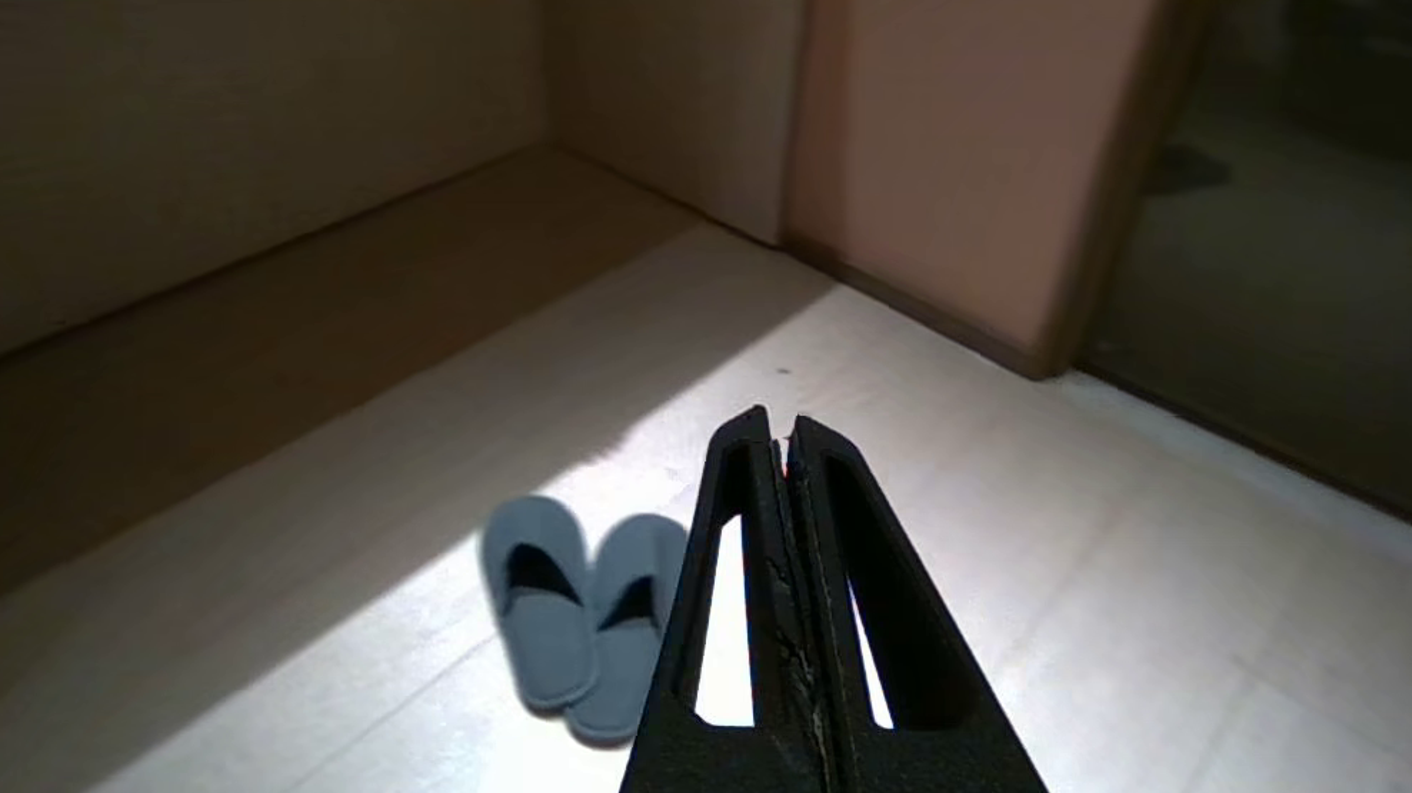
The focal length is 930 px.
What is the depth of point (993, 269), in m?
1.239
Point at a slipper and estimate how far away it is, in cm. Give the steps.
Position in the image: (530, 532)
Edges: (493, 611), (580, 596)
Apparent size = √((580 − 493)² + (611 − 596)²) = 88 px
True size ≈ 8.9 cm
Distance from the camera = focal length × true size / apparent size = 930 × 8.9 / 88 = 94.1 cm
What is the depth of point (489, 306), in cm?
132.6
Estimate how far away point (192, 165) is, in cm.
123.6
